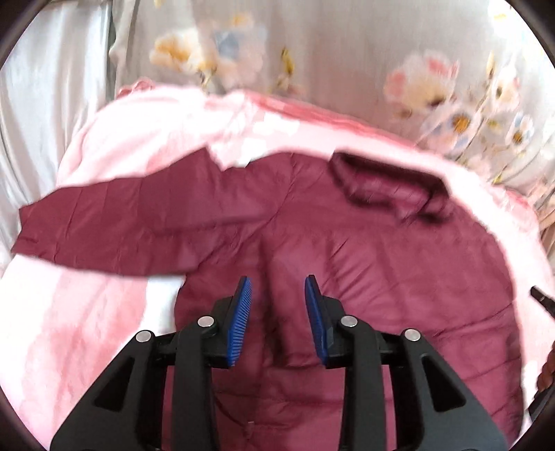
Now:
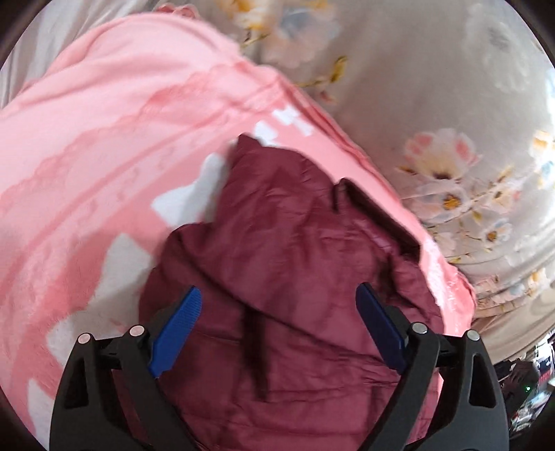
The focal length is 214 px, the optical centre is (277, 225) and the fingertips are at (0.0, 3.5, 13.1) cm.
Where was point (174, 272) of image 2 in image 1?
[198, 286]
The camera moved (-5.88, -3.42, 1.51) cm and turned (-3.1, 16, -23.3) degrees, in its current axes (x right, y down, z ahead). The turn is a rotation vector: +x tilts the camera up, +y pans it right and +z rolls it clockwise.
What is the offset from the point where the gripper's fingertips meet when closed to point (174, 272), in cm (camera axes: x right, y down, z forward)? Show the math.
Same point in image 1: (198, 286)
Lens distortion: large, but it has little effect on this depth
Without the rotation = (198, 286) rotated by (3.1, -16, 23.3) degrees = (103, 228)
Shift in x = 103 − 174 = -71 px
Pixels from centre = 103 − 277 = -174 px
Depth = (focal length × move right − pixels from centre × move ahead) / shift = (214 × (-5.88) − (-174) × 1.51) / (-71) = (-1258.32 − (-262.74)) / (-71) = -995.58 / (-71) = 14.0 cm
Right of the camera ≈ -7.5 cm
Down from the camera ≈ 3.5 cm
Offset = (right, down, depth) − fingertips = (-7.5, 3.5, 14.0) − (0.0, 3.5, 13.1) = (-7.5, 0.0, 0.9) cm
Between the fingers? no
